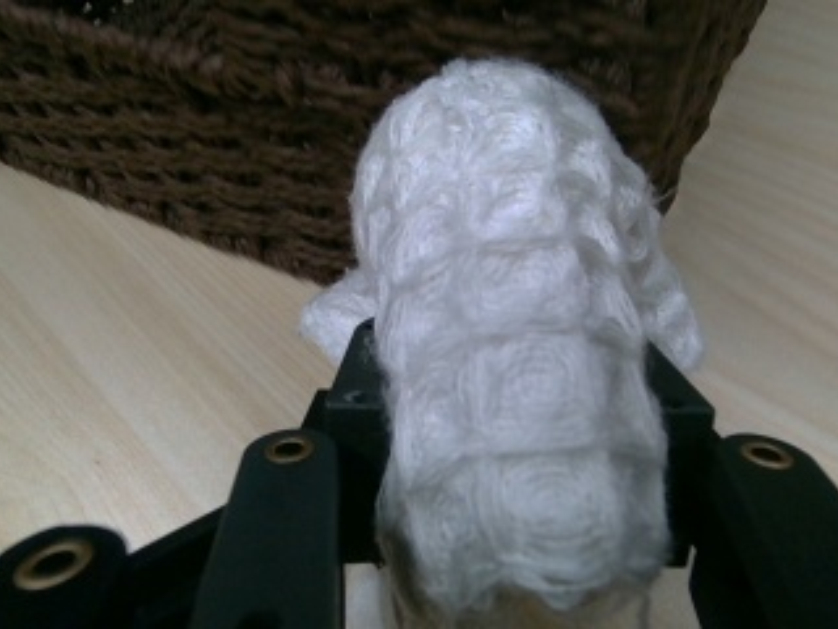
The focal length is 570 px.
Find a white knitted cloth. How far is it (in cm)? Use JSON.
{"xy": [511, 281], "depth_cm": 6.7}
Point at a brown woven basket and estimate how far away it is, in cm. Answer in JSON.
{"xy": [192, 108], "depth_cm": 13.6}
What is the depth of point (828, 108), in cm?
21.0
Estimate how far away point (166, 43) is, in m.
0.125
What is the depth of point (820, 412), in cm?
14.6
